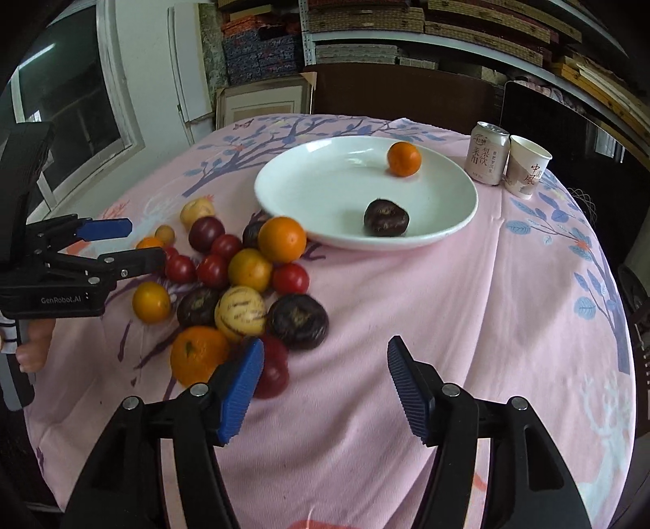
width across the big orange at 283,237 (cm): 3.7
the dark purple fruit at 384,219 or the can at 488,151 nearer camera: dark purple fruit
